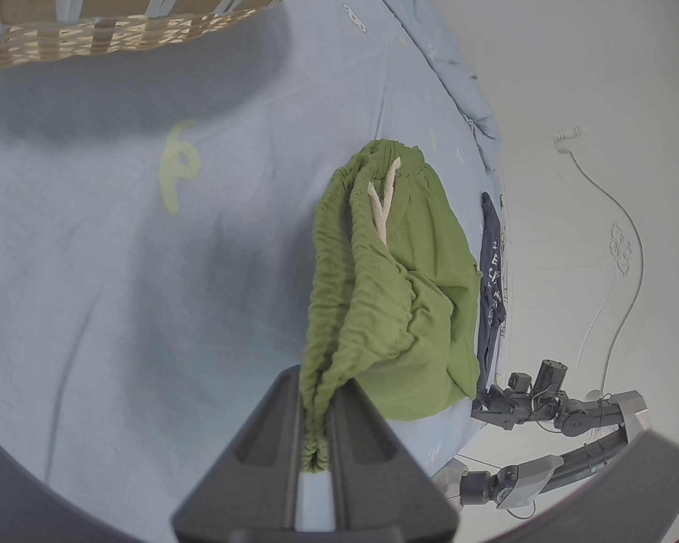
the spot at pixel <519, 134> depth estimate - 120.0 centimeters
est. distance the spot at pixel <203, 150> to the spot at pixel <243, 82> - 6.1 centimeters
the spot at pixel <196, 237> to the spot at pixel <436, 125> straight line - 48.4 centimeters
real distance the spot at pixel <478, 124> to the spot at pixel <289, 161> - 93.4 centimeters
